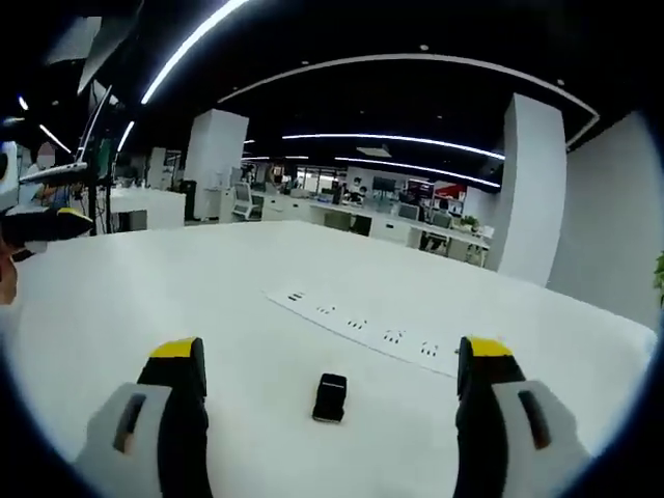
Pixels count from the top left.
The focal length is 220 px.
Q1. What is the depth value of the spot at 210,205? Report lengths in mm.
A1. ~3774 mm

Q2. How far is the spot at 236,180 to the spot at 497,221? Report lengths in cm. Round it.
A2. ~395 cm

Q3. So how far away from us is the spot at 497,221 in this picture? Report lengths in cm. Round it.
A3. ~202 cm

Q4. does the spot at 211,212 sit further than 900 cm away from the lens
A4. no

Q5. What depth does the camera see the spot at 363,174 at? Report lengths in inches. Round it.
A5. ~179 in

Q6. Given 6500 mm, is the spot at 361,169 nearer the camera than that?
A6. yes

